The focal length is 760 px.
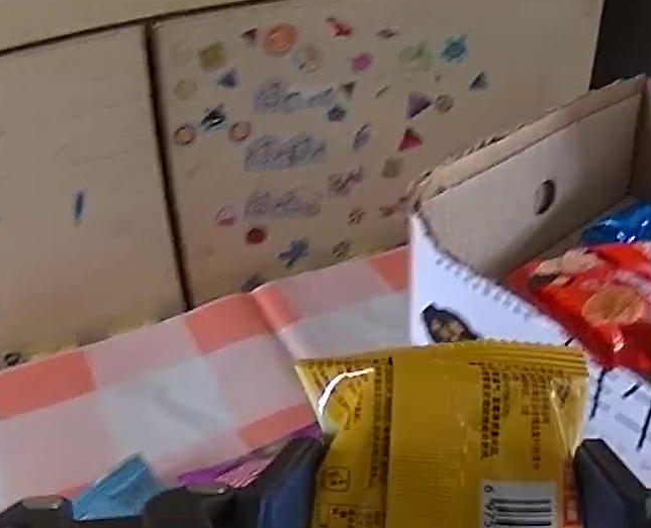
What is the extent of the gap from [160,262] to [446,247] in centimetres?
15.0

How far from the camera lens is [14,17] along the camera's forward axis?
288 millimetres

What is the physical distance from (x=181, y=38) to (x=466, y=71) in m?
0.159

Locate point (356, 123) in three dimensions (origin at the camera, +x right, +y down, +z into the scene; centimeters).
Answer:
(1.5, -7.3, 38.9)

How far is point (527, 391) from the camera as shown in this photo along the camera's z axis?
0.467 ft

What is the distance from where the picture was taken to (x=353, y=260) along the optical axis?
42.7cm

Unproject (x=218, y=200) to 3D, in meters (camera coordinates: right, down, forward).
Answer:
(-0.055, -0.032, 0.380)

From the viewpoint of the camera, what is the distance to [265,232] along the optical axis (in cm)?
40.4

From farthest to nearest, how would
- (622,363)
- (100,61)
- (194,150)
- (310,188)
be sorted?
(310,188), (194,150), (100,61), (622,363)

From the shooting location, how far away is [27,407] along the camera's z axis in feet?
1.116

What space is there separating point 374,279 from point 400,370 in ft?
0.872

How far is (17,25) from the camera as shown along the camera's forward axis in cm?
29.0

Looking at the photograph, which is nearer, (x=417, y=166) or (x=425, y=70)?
(x=425, y=70)

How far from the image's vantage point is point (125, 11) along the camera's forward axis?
0.307 meters

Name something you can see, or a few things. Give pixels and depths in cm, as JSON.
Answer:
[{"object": "yellow snack packet", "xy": [451, 436], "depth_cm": 13.6}, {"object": "open cardboard box", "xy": [562, 164], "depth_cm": 37.2}, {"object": "blue packet", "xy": [117, 487], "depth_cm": 28.3}, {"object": "checked tablecloth", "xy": [57, 396], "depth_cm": 34.6}, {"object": "cream cabinet", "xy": [360, 123], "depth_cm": 39.0}]

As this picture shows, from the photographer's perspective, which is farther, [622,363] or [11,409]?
[11,409]

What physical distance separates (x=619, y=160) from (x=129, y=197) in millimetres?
272

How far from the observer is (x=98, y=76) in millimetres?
318
